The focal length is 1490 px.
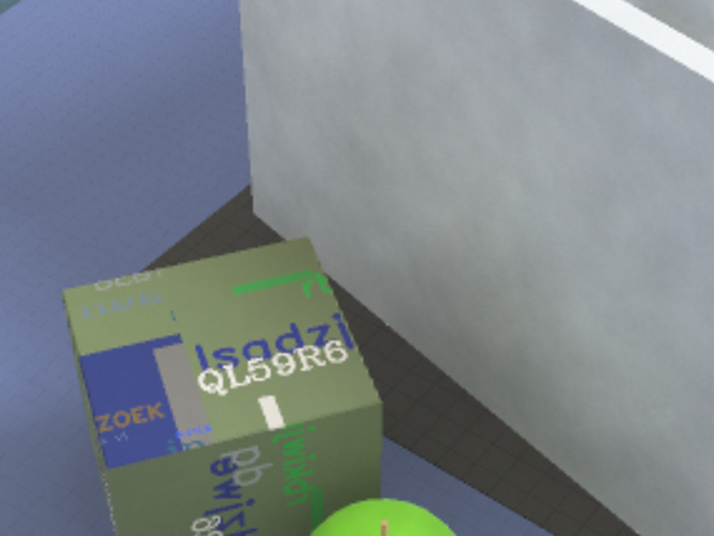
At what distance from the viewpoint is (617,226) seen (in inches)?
20.54

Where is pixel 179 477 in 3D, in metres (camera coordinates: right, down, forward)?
(-0.064, 0.075, 0.530)

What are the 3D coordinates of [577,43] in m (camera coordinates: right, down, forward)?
(0.073, -0.074, 0.494)

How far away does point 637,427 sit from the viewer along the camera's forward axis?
0.568 meters

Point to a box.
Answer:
(224, 414)

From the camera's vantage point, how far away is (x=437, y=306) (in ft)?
2.112

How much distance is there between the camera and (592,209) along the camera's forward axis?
0.528m

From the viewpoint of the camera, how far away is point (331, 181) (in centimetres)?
66.6

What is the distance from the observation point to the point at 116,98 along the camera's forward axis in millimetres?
814

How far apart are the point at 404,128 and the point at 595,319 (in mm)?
111

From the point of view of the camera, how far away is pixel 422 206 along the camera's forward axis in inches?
24.26

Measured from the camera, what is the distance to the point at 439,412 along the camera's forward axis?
64.8 cm
